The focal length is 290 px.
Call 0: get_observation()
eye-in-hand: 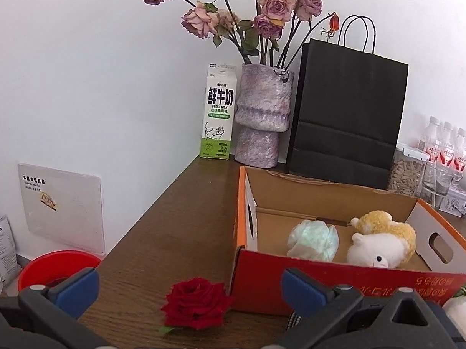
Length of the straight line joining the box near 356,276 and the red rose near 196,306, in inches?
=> 5 inches
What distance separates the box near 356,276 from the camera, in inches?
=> 8 inches
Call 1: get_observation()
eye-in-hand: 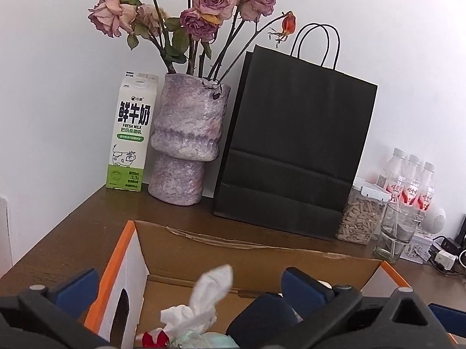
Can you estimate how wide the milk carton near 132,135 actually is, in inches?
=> 3 inches
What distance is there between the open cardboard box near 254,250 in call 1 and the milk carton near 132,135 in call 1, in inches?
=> 13 inches
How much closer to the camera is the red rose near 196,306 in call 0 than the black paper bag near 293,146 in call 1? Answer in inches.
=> 11 inches
